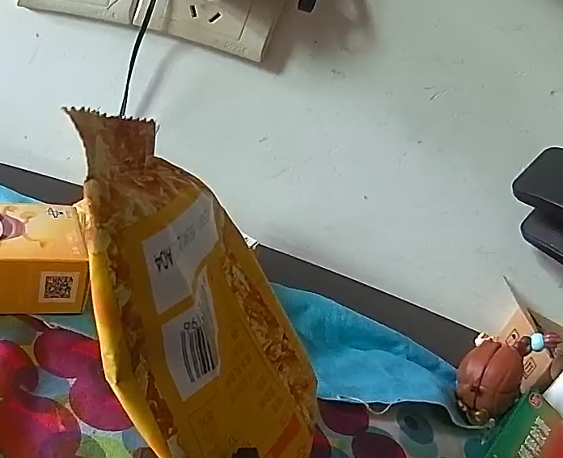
Question: Depth to the spot at pixel (6,172), please.
Answer: ~316 mm

Question: What's the camera depth reading for the spot at pixel (108,201)?
Answer: ~91 mm

Question: Find the distance between the spot at pixel (57,379) and the camera.
Answer: ~174 mm

